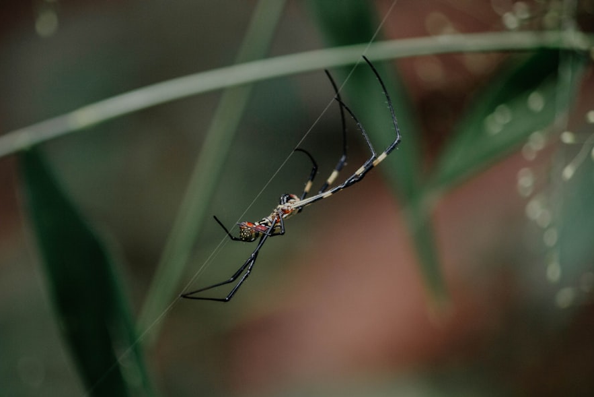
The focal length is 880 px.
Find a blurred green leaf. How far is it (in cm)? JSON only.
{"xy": [508, 114], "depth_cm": 29.7}
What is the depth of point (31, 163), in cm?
27.6
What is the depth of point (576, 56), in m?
0.281
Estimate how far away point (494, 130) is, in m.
0.296
